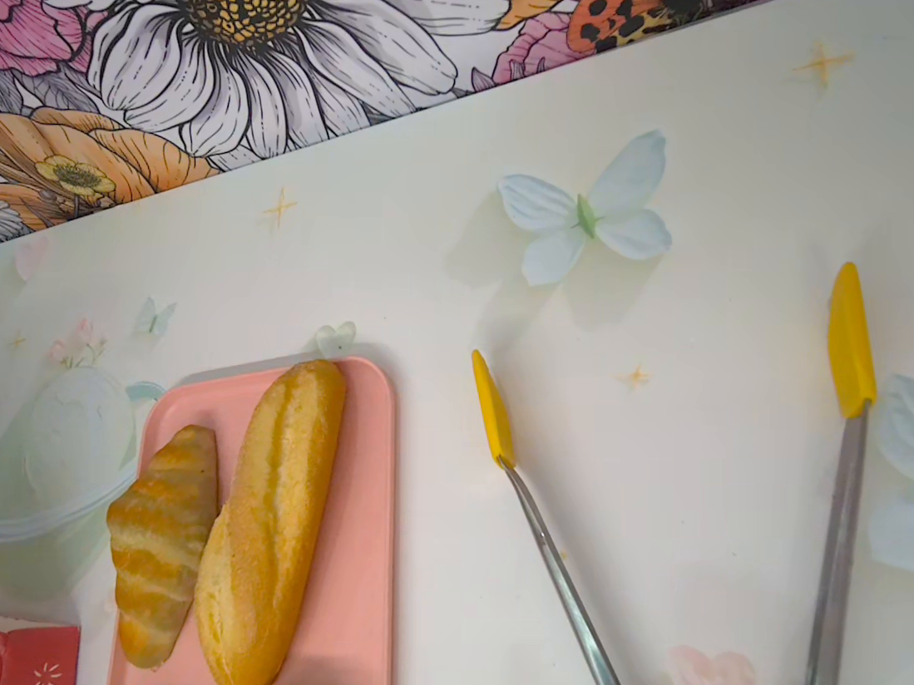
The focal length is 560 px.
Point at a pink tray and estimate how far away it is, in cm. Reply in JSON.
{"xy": [337, 671], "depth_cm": 33.8}
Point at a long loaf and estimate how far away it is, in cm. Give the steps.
Location: (264, 529)
Edge pixels: (219, 516), (316, 538)
Span in the image = √((316 - 219)² + (538 - 516)²) = 99 px
True span ≈ 6.4 cm
Distance = focal length · true span / span in the image = 560 · 6.4 / 99 = 36.2 cm
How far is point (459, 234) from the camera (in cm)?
39.0
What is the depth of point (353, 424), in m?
0.38
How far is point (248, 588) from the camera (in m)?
0.33
